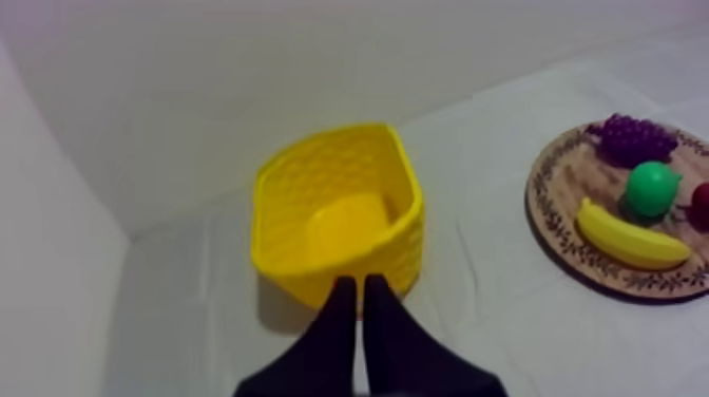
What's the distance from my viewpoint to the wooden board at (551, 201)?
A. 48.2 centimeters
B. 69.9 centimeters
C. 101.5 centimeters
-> A. 48.2 centimeters
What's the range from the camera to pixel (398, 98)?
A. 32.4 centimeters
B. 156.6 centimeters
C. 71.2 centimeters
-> C. 71.2 centimeters
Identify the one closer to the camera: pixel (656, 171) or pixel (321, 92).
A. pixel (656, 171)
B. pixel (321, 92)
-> A. pixel (656, 171)
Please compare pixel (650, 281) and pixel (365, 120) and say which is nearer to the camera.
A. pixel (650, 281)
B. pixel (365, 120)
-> A. pixel (650, 281)
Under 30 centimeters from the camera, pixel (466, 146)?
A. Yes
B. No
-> B. No
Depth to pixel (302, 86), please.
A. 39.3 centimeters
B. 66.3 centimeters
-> B. 66.3 centimeters
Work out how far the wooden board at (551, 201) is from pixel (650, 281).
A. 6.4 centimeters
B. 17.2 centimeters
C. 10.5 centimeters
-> B. 17.2 centimeters
